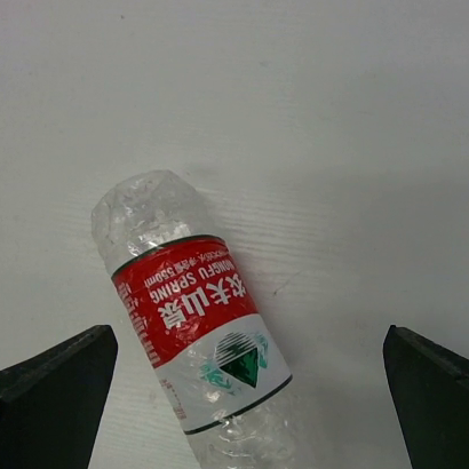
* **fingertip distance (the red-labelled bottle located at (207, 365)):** 68 millimeters
